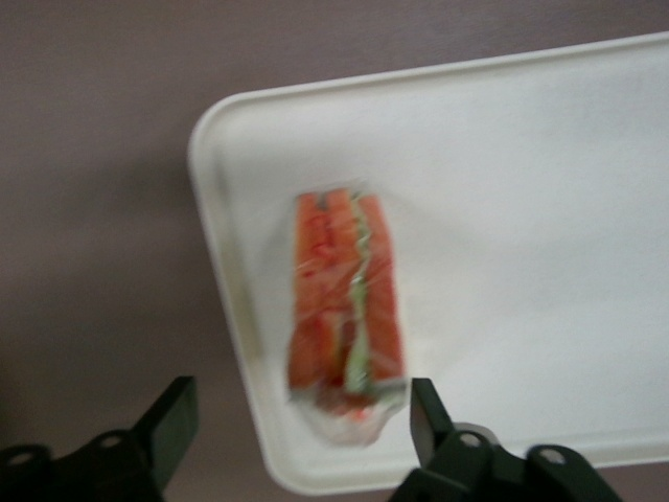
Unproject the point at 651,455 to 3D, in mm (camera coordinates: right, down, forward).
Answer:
(223, 141, 288)

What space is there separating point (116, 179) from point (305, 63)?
0.122 m

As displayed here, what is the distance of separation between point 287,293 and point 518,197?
0.144m

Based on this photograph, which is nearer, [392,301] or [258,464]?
[392,301]

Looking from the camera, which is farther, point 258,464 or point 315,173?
point 258,464

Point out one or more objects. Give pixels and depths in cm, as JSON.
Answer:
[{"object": "cream tray", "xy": [524, 208], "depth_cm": 22.8}, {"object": "sandwich", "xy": [346, 303], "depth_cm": 16.7}]

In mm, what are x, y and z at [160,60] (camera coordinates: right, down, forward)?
(-90, -99, 204)

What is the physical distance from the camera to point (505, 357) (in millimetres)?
261

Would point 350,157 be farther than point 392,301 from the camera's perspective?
Yes

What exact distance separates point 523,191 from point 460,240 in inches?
1.68

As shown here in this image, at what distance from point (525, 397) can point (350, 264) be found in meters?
0.175

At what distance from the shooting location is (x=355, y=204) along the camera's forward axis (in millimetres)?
217

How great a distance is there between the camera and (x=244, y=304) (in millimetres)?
247

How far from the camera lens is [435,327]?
253 mm

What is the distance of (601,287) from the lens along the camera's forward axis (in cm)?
24.4

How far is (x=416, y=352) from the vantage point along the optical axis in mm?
259

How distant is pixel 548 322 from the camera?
9.92 inches

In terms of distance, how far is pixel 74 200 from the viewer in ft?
0.750
